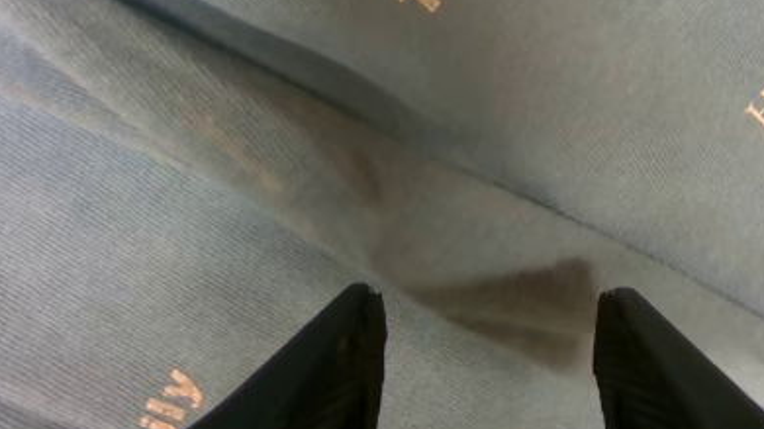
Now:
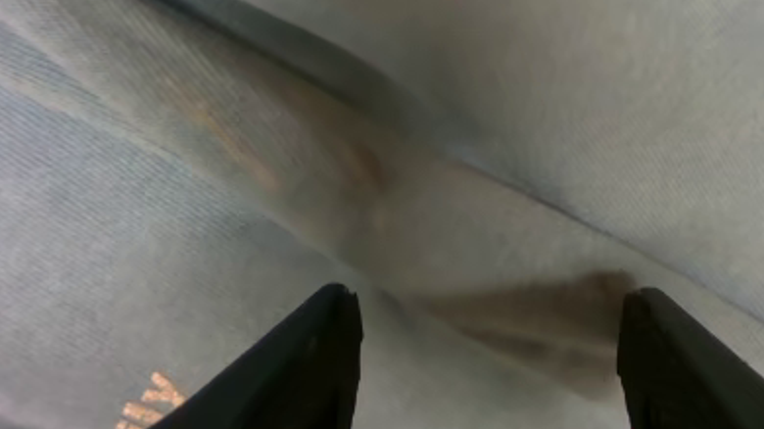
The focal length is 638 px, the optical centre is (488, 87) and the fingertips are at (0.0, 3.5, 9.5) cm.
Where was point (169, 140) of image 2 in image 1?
[182, 151]
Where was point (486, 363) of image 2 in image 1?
[479, 351]
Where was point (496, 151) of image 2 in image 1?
[484, 153]
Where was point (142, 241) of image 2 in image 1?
[159, 247]
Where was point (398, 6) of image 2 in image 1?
[387, 23]
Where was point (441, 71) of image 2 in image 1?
[430, 81]
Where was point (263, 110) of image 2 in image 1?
[266, 121]
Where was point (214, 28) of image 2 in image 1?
[220, 48]
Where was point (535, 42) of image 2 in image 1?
[517, 50]
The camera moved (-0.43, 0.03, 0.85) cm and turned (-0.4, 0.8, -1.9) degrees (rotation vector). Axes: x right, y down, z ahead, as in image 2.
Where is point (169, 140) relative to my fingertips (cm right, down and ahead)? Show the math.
Match in image 1: (182, 151)
Lens distortion: small
Corrected for the turn = (182, 151) rotated by (0.4, -0.8, 1.9) degrees = (169, 137)
Parallax in y = 137 − 140 = -3 px, too small to triangulate
Depth by eye ≈ 10.0 cm
Right of the camera = (x − centre x) × depth ÷ focal length = (169 − 488) × 10.0 ÷ 638 = -5.0 cm
Down from the camera = (y − centre y) × depth ÷ focal length = (140 − 87) × 10.0 ÷ 638 = 0.8 cm
Offset = (right, down, depth) − fingertips = (-5.0, 0.8, 10.0) − (0.0, 3.5, 9.5) = (-5.0, -2.7, 0.5) cm
Between the fingers? no
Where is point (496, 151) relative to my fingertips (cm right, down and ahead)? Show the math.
Match in image 1: (484, 153)
Lens distortion: small
Corrected for the turn = (484, 153) rotated by (0.4, -0.8, 1.9) degrees = (473, 148)
Parallax in x = 473 − 496 = -23 px
Pixels from centre = 473 − 488 = -15 px
Depth = (focal length × move right − pixels from centre × move ahead) ÷ parallax = (638 × (-0.43) − (-15) × 0.85) ÷ (-23) = (-274.34 − (-12.75)) ÷ (-23) = -261.59 ÷ (-23) = 11.4 cm
Right of the camera = (x − centre x) × depth ÷ focal length = (496 − 488) × 11.4 ÷ 638 = 0.1 cm
Down from the camera = (y − centre y) × depth ÷ focal length = (151 − 87) × 11.4 ÷ 638 = 1.1 cm
Offset = (right, down, depth) − fingertips = (0.1, 1.1, 11.4) − (0.0, 3.5, 9.5) = (0.1, -2.4, 1.9) cm
Between the fingers? no
